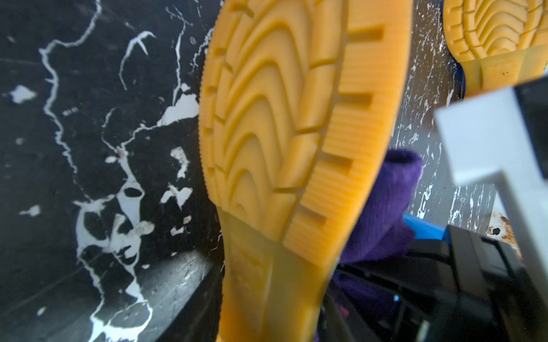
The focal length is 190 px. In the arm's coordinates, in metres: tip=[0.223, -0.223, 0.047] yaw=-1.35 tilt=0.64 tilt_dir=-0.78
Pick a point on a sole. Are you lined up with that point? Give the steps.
Sole: pixel (281, 133)
Spot straight below the gripper: (268, 275)
Offset right in the image ≈ -0.008 m (measured parallel to the ground, though from here the point appears right of the landing spot)
Offset up in the image ≈ 0.064 m
Image right, in the arm's axes = (cos(yaw), sin(yaw)) = (cos(-1.35), sin(-1.35)) = (0.219, -0.976)
Image up, in the arm's axes = (-sin(yaw), cos(yaw)) = (0.976, 0.219)
Move = offset right × image right + offset up × image up = -0.008 × (0.219, -0.976) + 0.064 × (0.976, 0.219) = (0.061, 0.022) m
Goal = tip + move = (0.223, -0.223) + (0.061, 0.022) = (0.284, -0.201) m
Length of the move = √(0.061² + 0.022²) = 0.065 m
Lined up (within 0.02 m)? 0.065 ≥ 0.02, so no
